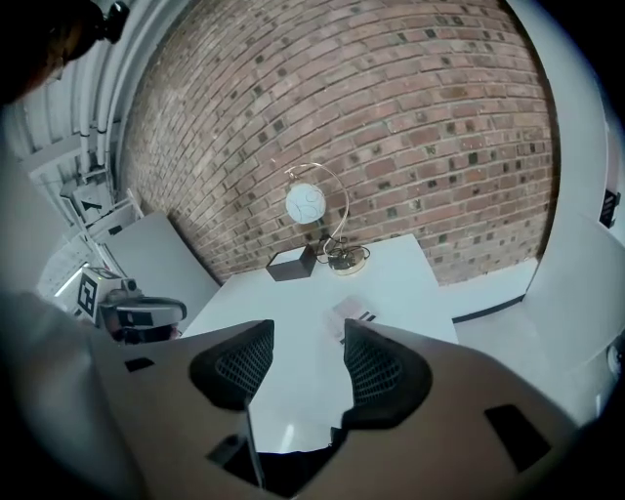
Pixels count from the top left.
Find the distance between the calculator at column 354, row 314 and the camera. Approximately 35.1 cm
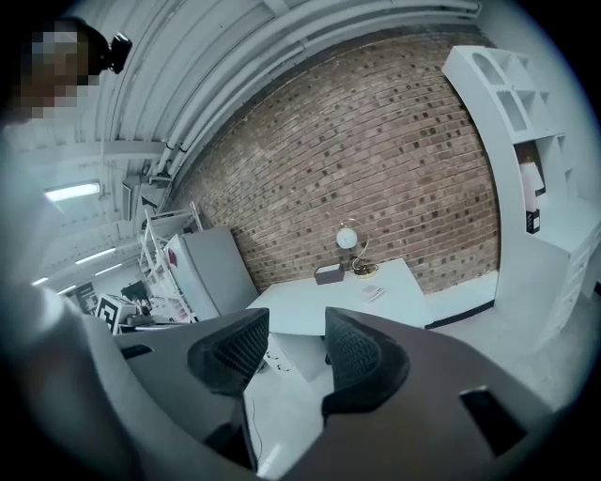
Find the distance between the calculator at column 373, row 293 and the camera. Approximately 65.6 cm
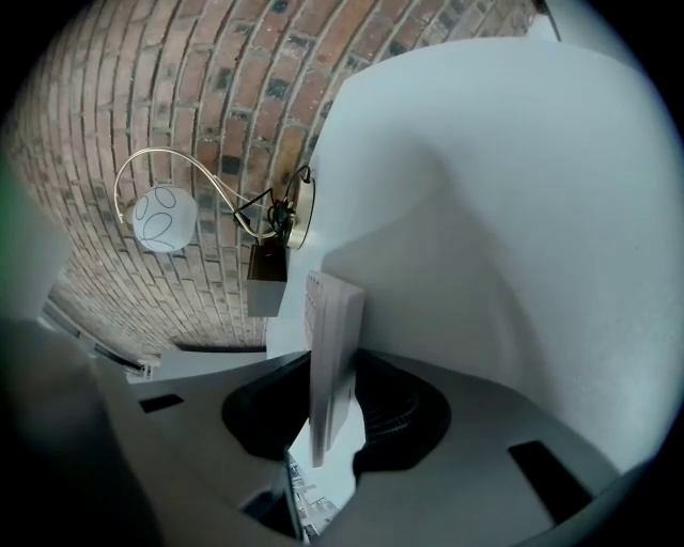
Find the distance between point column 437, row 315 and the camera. Approximately 7.5 cm
